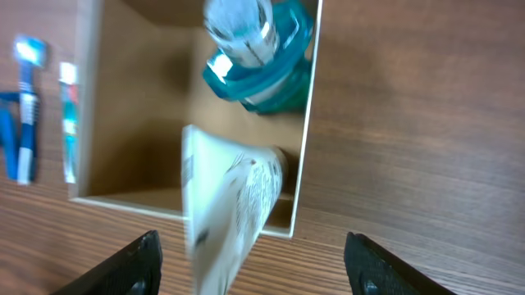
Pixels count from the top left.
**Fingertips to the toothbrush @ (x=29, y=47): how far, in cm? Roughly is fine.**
Distance is 40 centimeters.

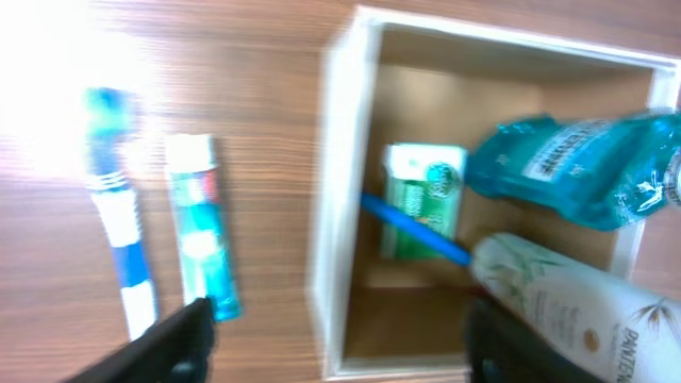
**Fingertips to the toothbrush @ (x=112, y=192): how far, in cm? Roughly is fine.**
Distance is 22 centimeters.

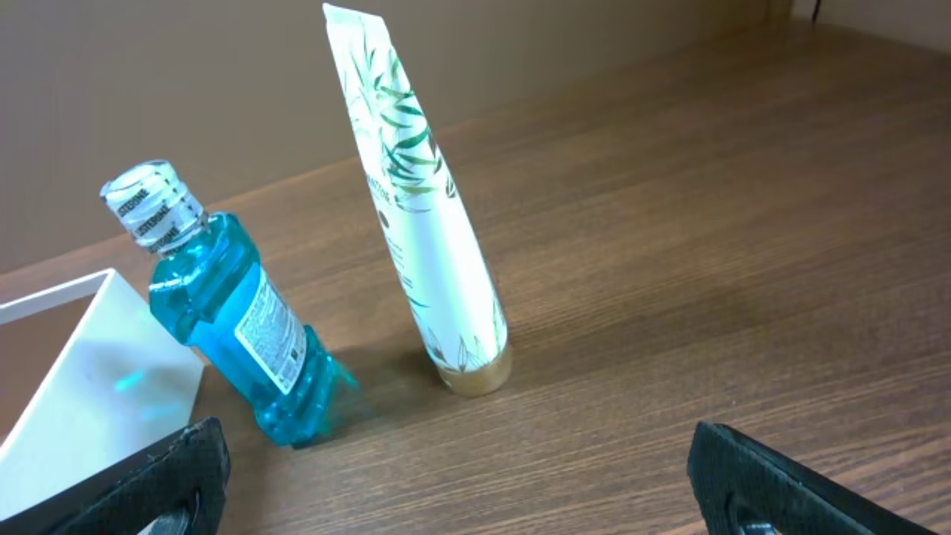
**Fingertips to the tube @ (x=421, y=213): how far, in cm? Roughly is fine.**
Distance is 13 centimeters.

